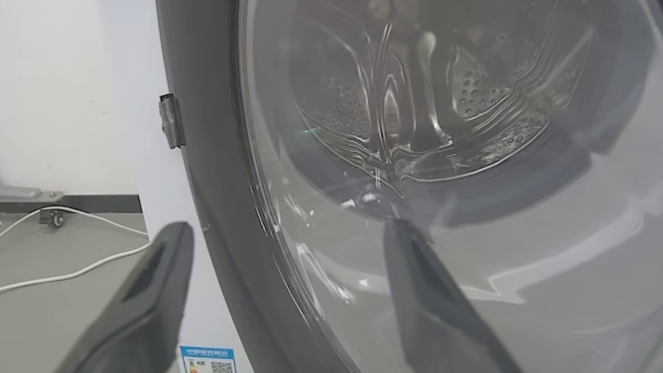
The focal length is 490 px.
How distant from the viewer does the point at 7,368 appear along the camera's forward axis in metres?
0.76

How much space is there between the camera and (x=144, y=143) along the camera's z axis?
46.2 centimetres

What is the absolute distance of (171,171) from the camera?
0.47 meters

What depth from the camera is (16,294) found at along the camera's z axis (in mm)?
927

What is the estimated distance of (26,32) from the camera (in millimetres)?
1001
